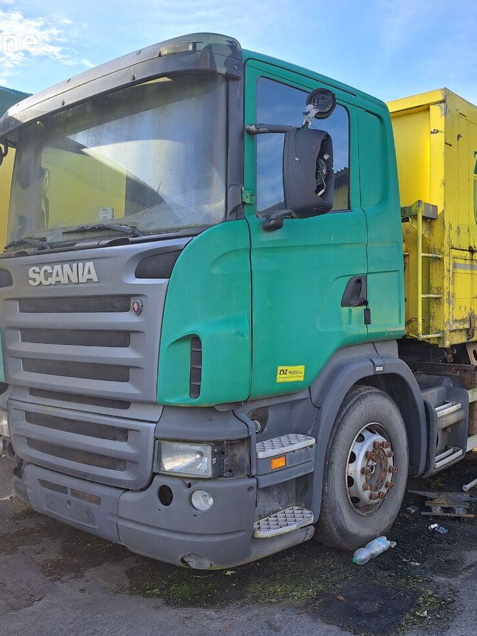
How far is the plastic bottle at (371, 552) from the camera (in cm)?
375.0
